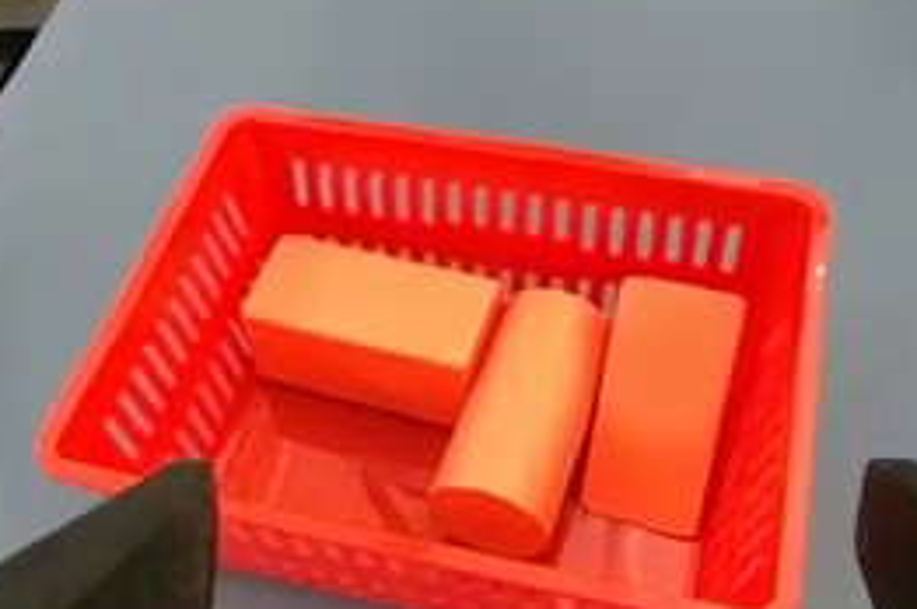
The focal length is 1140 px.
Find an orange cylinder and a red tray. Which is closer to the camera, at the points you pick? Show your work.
Orange cylinder: at (519, 428), depth ≈ 25.0 cm
Red tray: at (537, 215), depth ≈ 27.7 cm
Comparison: 25.0 < 27.7
Closer: orange cylinder
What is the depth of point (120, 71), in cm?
38.1
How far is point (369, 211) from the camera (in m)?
0.292
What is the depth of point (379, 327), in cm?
26.6
